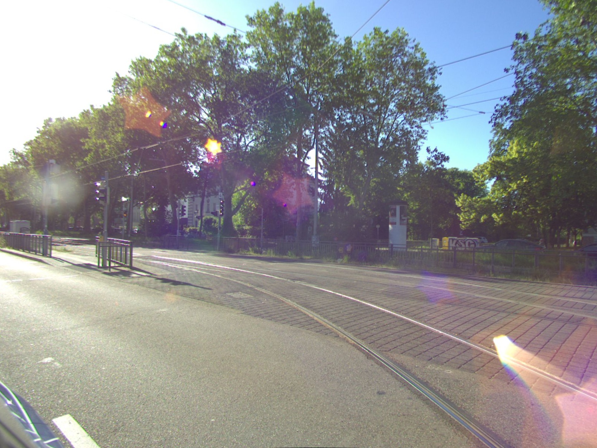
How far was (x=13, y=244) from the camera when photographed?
23.1 meters

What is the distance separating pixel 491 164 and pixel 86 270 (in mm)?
34641

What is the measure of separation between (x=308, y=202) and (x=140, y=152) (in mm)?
33231

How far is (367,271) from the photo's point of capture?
1384 centimetres

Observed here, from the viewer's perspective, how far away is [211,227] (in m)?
68.4

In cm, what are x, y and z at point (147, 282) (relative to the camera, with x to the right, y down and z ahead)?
(-404, 152, 1021)

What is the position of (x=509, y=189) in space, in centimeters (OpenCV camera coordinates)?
(1982, -316, 3402)

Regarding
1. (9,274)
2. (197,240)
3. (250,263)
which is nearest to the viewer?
(9,274)

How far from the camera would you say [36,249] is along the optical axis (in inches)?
748

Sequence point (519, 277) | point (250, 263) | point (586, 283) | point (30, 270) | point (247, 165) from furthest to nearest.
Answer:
1. point (247, 165)
2. point (250, 263)
3. point (30, 270)
4. point (519, 277)
5. point (586, 283)

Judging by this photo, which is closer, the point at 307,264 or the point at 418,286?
the point at 418,286

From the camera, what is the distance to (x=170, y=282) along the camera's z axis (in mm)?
10071

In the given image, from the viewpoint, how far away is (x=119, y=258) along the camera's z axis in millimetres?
14436

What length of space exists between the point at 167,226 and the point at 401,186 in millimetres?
33172

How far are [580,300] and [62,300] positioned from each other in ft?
35.9

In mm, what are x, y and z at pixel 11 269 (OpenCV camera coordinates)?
(-10332, 1593, 13963)

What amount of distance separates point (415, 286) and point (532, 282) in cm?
414

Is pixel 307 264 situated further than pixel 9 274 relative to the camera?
Yes

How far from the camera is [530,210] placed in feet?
111

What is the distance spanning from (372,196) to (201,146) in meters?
24.6

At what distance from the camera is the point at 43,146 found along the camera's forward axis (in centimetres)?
5505

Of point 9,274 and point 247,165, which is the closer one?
point 9,274

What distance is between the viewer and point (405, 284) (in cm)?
1028
